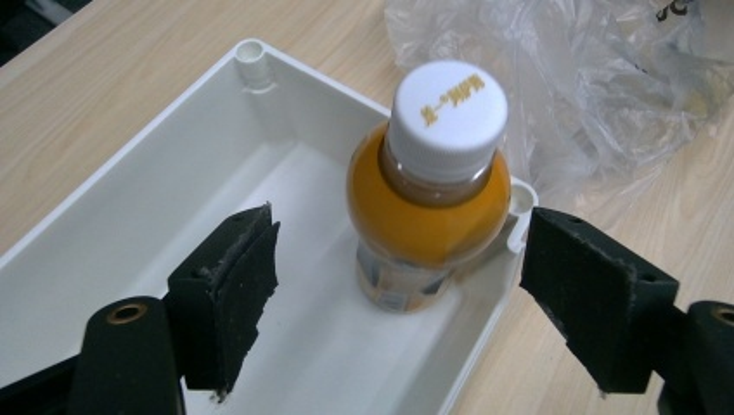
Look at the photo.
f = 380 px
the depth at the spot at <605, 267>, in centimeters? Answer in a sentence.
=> The z-distance from the camera to the spot at <605, 267> is 7.3 cm.
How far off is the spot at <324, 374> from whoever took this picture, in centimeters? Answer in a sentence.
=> In camera coordinates, the spot at <324, 374> has a depth of 22.4 cm.
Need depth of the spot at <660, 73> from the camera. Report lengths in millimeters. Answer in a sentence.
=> The camera sees the spot at <660, 73> at a depth of 254 mm.
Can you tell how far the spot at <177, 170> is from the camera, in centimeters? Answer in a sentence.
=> From where the picture was taken, the spot at <177, 170> is about 22.9 cm away.
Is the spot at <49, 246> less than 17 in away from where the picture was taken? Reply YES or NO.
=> YES
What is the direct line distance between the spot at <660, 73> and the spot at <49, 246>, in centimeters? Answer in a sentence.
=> Measured point to point, the spot at <660, 73> and the spot at <49, 246> are 38.1 cm apart.
